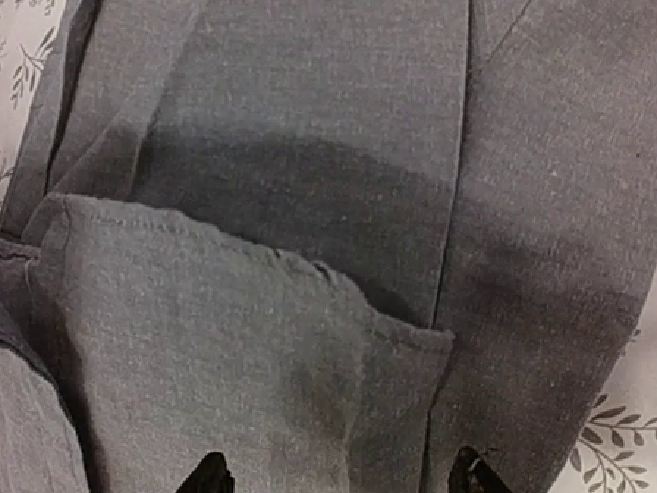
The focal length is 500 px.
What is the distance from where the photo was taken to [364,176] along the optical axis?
0.125 meters

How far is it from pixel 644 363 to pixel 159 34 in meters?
0.186

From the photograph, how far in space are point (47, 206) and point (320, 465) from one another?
0.145 meters

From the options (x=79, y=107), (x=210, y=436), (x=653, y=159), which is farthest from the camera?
(x=79, y=107)

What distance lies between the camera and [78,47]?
0.176 m

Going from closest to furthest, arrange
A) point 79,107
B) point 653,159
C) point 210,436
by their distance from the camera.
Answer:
point 653,159 < point 210,436 < point 79,107

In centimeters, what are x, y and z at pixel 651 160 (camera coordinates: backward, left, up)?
(-10.7, -8.2, 2.1)

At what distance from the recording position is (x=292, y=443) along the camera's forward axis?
0.425ft

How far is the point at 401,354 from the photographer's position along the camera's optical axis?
4.82 inches

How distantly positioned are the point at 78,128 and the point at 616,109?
0.189 meters

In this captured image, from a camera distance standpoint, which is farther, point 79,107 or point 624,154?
point 79,107

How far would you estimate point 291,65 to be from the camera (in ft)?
0.423

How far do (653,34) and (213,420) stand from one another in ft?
0.540

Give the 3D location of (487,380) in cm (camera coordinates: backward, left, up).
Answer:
(-11.8, -3.9, -3.4)

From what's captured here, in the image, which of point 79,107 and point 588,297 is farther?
point 79,107

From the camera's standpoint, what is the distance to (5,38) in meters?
0.235

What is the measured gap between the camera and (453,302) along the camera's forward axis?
0.397ft

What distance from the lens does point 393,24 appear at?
0.119 m

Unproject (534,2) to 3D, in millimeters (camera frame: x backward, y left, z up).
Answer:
(-111, -53, 62)

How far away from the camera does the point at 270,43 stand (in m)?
0.130

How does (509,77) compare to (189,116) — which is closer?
(509,77)

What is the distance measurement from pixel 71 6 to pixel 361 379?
0.205 metres
